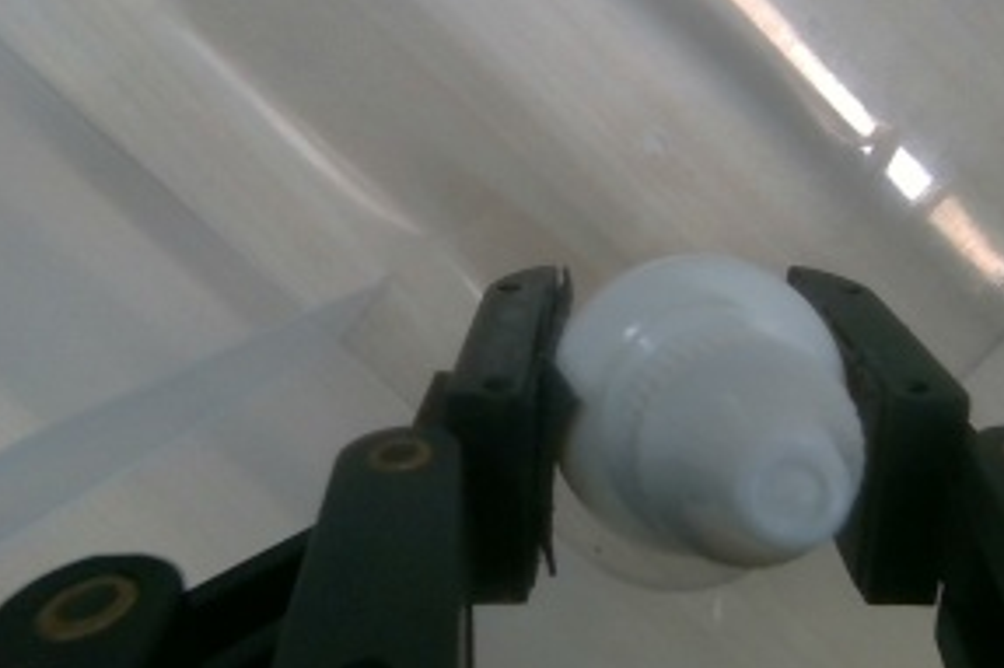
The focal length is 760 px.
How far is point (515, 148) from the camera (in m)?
0.141
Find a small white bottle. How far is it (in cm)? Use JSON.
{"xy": [711, 459], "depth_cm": 6.6}
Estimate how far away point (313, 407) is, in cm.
15.2
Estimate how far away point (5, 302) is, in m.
0.152
